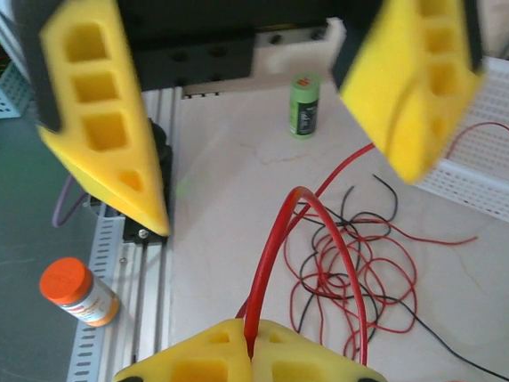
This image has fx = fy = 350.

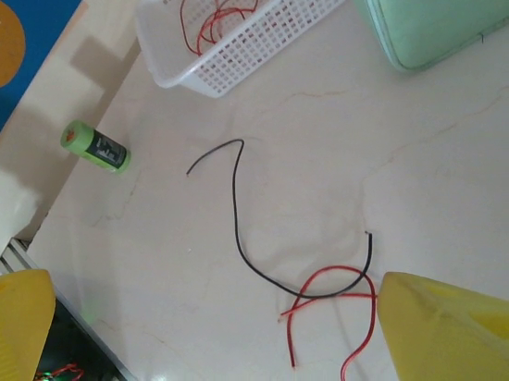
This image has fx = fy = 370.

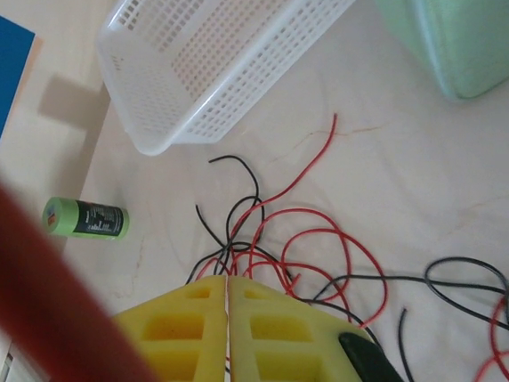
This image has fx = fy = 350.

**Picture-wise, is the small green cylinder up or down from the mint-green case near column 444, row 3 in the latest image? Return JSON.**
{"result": "down"}

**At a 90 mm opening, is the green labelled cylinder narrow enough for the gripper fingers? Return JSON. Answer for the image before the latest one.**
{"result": true}

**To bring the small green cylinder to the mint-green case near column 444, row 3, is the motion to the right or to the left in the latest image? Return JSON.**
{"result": "right"}

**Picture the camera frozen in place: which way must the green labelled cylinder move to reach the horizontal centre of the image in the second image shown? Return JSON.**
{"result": "right"}

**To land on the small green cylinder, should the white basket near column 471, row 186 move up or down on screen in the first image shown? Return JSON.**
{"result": "up"}

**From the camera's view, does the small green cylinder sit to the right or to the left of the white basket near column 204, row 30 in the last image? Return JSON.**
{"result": "left"}

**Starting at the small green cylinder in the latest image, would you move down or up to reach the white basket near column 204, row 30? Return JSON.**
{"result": "up"}

